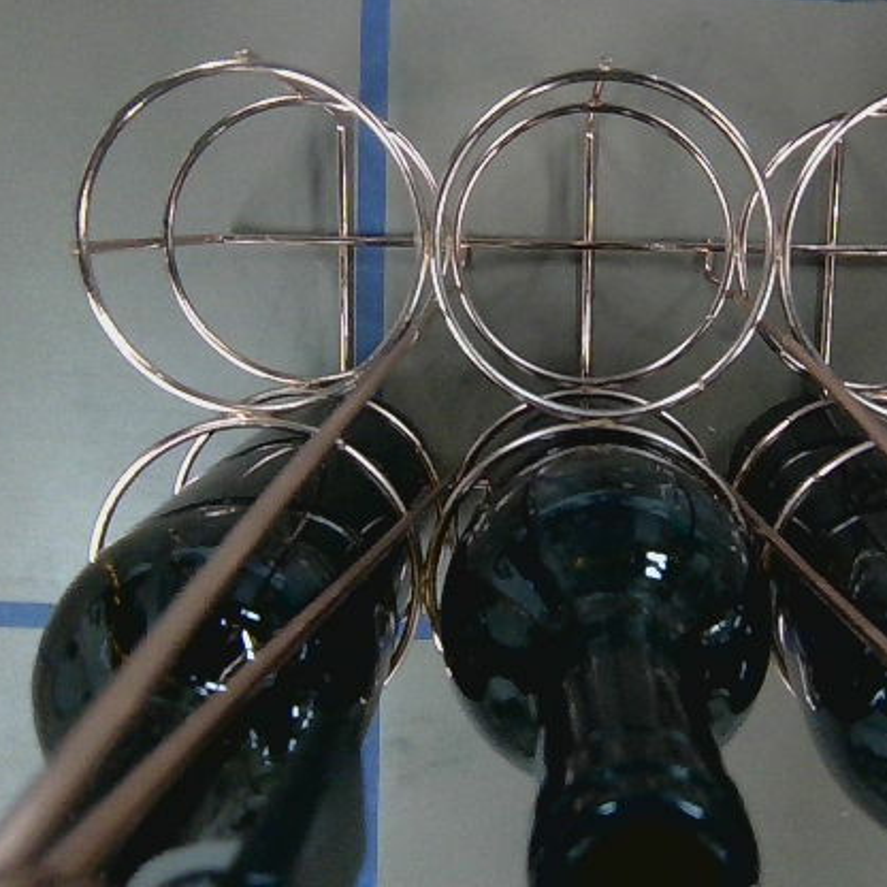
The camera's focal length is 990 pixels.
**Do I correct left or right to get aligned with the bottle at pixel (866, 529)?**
From what I can see, right.

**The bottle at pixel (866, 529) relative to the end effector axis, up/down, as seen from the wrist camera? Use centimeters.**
The bottle at pixel (866, 529) is 1.3 centimetres up.

